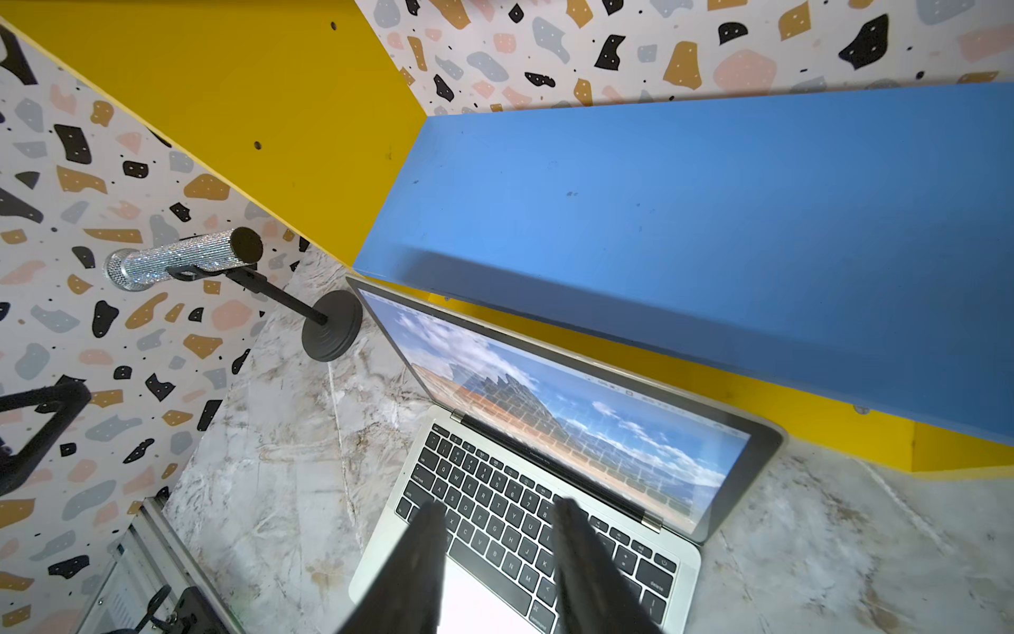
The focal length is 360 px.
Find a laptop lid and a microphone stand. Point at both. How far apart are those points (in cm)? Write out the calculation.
Laptop lid: at (660, 445), depth ≈ 20.3 cm
Microphone stand: at (332, 322), depth ≈ 55.9 cm
Difference across the image ≈ 36.0 cm
Depth difference = 55.9 − 20.3 = 35.6 cm
Straight-line distance = √(difference across the image² + depth difference²) = √(36.0² + 35.6²) = 50.6 cm
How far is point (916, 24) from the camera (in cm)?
28.6
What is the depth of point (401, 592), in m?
0.06
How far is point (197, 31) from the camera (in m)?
0.24
